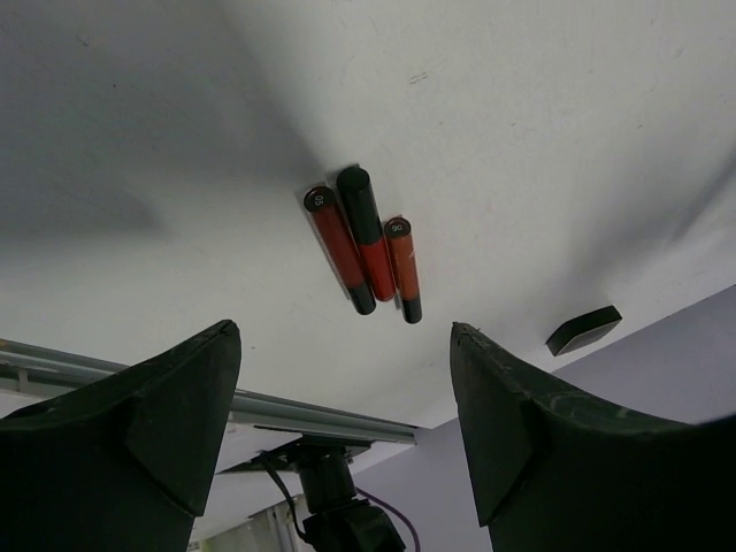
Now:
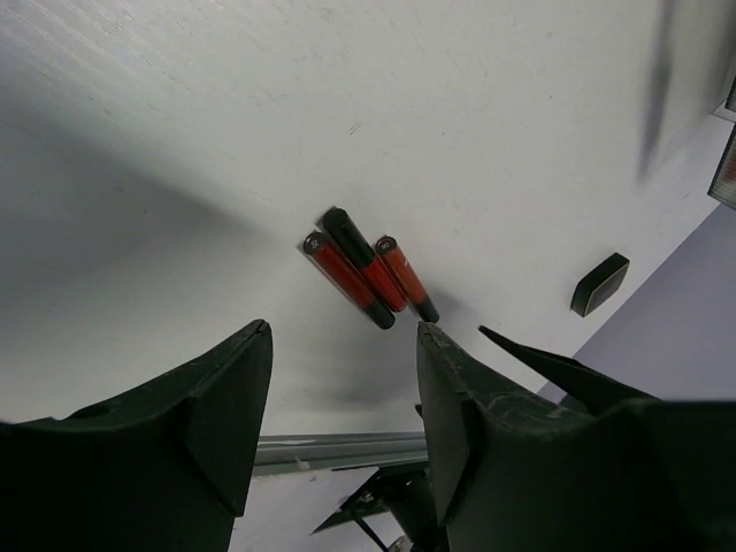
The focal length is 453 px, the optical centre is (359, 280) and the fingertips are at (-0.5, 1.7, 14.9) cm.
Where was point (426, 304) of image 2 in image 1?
[414, 302]
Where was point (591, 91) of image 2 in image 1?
[681, 136]
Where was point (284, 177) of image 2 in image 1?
[311, 108]
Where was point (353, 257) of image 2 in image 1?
[357, 229]
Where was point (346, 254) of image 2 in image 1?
[350, 224]
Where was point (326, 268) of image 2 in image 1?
[322, 232]
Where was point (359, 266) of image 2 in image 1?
[360, 241]
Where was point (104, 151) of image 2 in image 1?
out of view
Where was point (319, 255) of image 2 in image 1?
[319, 215]
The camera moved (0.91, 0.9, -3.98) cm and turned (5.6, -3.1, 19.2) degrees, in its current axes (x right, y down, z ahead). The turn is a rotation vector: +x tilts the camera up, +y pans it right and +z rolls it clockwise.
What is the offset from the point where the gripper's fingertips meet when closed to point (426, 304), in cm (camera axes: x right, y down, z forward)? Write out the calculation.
Same point in image 1: (414, 302)
Lens distortion: small
With the camera's turn undone = (414, 302) rotated by (-5.6, 3.1, -19.2) degrees = (451, 322)
Parallax in x = 451 - 426 = 25 px
Pixels from centre = 451 - 359 = 92 px
Depth = (focal length × move right - pixels from centre × move ahead) / parallax = (453 × 0.91 - 92 × (-3.98)) / 25 = (412.23 - (-366.16)) / 25 = 778.39 / 25 = 31.1 cm
Right of the camera = (x - centre x) × depth / focal length = (426 - 359) × 31.1 / 453 = 4.6 cm
Down from the camera = (y - centre y) × depth / focal length = (304 - 280) × 31.1 / 453 = 1.6 cm
From the fingertips = (right, down, depth) - fingertips = (4.6, 1.6, 31.1) - (-0.5, 1.7, 14.9) = (5.1, -0.1, 16.2) cm
Between the fingers? no
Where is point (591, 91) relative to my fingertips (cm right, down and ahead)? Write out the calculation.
Same point in image 1: (681, 136)
Lens distortion: small
With the camera's turn undone = (681, 136) rotated by (-5.6, 3.1, -19.2) degrees = (647, 78)
Parallax in x = 647 - 591 = 56 px
Pixels from centre = 647 - 359 = 288 px
Depth = (focal length × move right - pixels from centre × move ahead) / parallax = (453 × 0.91 - 288 × (-3.98)) / 56 = (412.23 - (-1146.24)) / 56 = 1558.47 / 56 = 27.8 cm
Right of the camera ≈ 14.4 cm
Down from the camera ≈ -11.8 cm
From the fingertips = (right, down, depth) - fingertips = (14.4, -11.8, 27.8) - (-0.5, 1.7, 14.9) = (14.9, -13.5, 12.9) cm
Between the fingers? no
